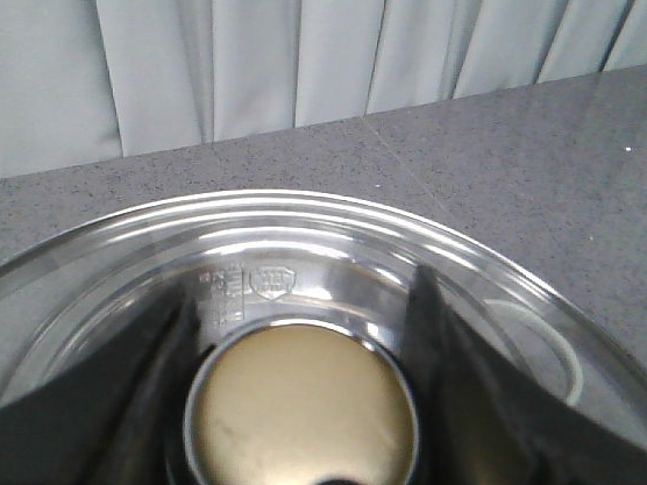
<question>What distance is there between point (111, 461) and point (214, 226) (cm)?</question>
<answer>11.1 cm.</answer>
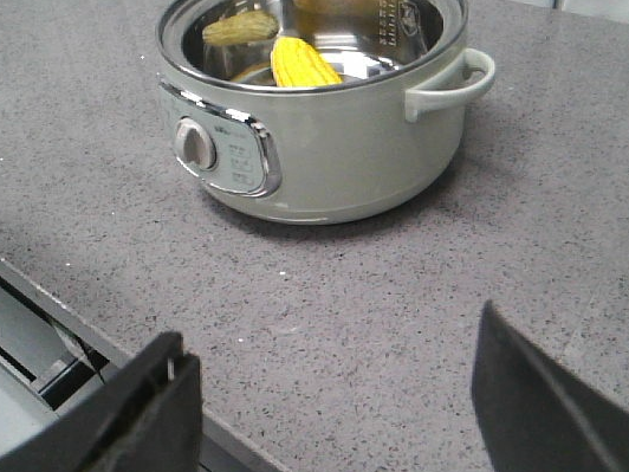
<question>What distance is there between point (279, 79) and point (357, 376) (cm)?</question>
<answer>25.0 cm.</answer>
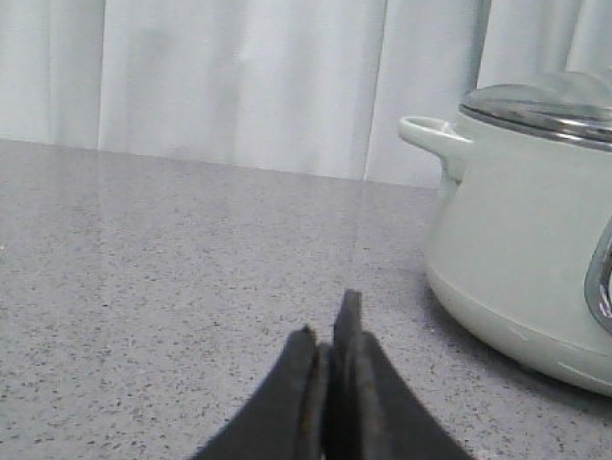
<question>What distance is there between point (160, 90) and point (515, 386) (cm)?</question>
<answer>55.7 cm.</answer>
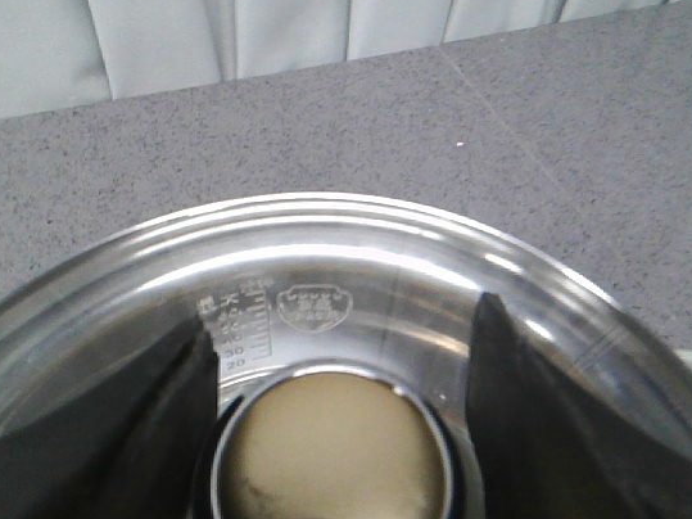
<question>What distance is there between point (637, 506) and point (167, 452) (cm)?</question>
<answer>6.3 cm.</answer>
